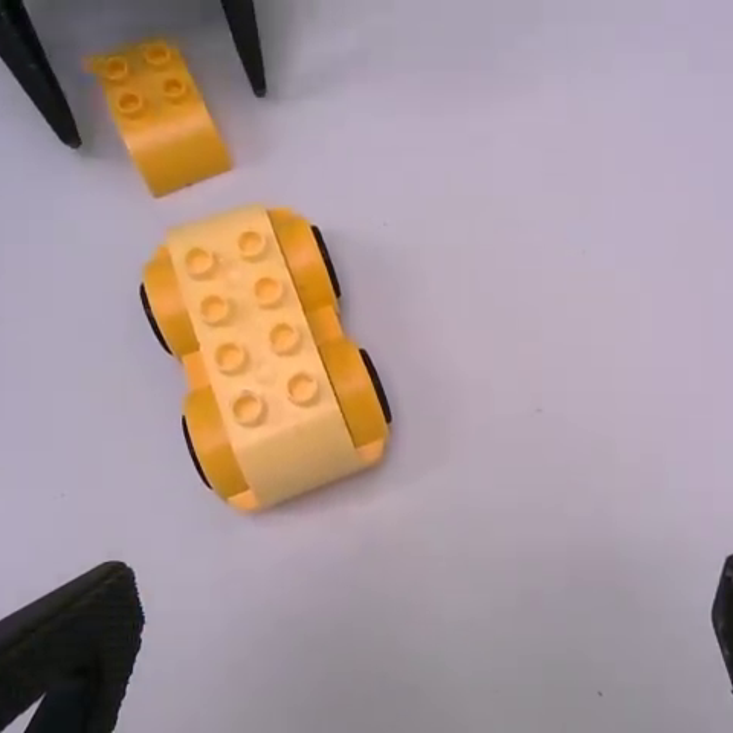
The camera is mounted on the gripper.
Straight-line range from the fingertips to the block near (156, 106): 20.5 cm.
